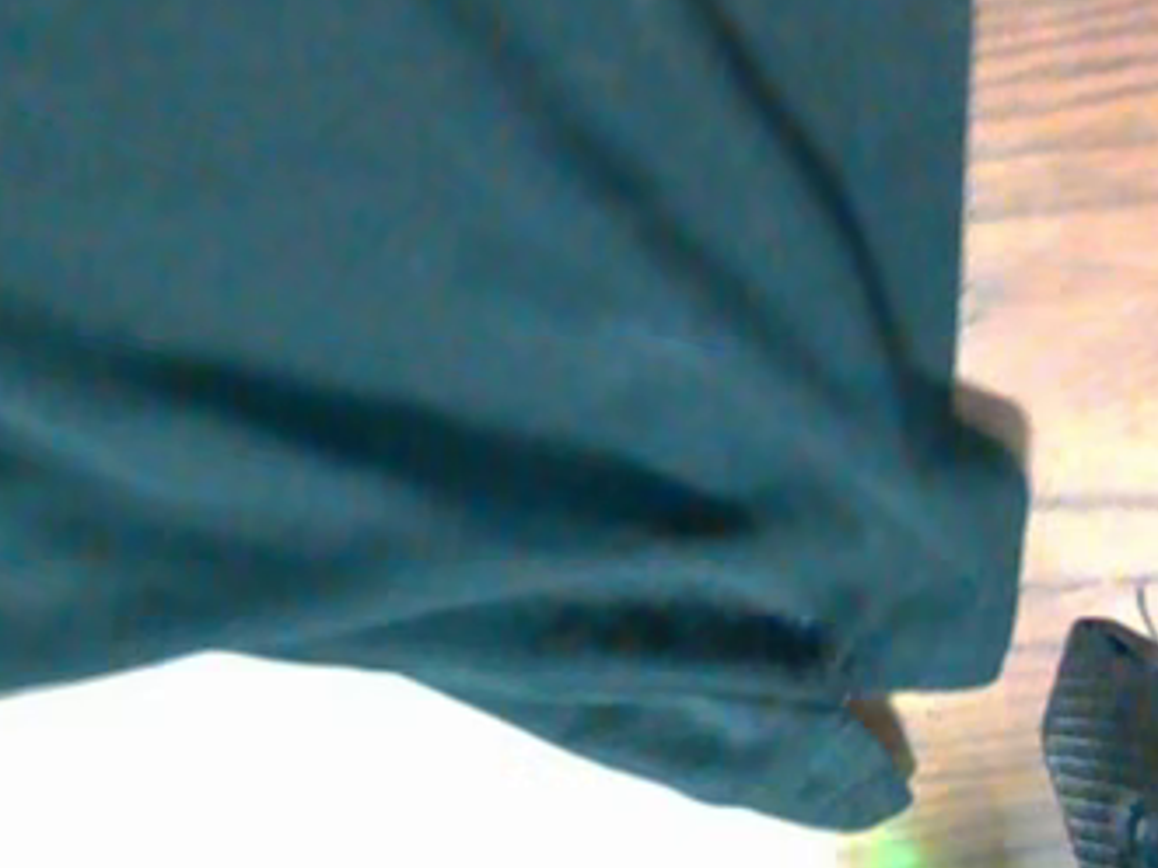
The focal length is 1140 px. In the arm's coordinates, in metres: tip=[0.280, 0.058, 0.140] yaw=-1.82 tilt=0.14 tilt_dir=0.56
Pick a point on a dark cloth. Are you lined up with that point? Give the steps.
Dark cloth: at (176, 113)
Where the gripper would land: (568, 219)
Offset right in the picture ≈ -0.084 m
Offset up in the picture ≈ 0.020 m
Picture right, in the arm's axes = (cos(yaw), sin(yaw)) = (cos(-1.82), sin(-1.82)) = (-0.247, -0.969)
Picture up, in the arm's axes = (-sin(yaw), cos(yaw)) = (0.969, -0.247)
Move = offset right * picture right + offset up * picture up = -0.084 * (-0.247, -0.969) + 0.020 * (0.969, -0.247) = (0.040, 0.076) m
Goal = tip + move = (0.280, 0.058) + (0.040, 0.076) = (0.320, 0.134) m
Distance to move = sqrt(0.040^2 + 0.076^2) = 0.086 m
Lined up (within 0.02 m)? 0.086 >= 0.02, so no
